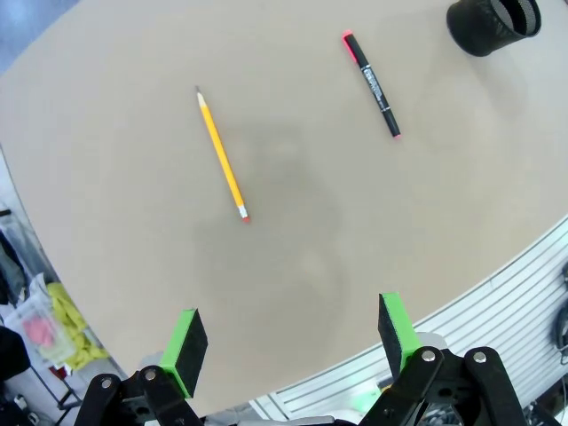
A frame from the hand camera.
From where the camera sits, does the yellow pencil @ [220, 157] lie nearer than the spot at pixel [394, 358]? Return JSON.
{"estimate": false}
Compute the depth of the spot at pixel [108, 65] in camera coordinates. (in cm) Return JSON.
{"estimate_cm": 32.2}
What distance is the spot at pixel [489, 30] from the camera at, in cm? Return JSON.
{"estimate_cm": 26.5}
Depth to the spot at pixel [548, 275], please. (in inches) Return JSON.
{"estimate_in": 21.3}
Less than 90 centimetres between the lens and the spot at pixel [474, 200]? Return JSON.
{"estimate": true}
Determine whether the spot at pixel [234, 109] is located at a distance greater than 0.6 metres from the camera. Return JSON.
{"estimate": false}
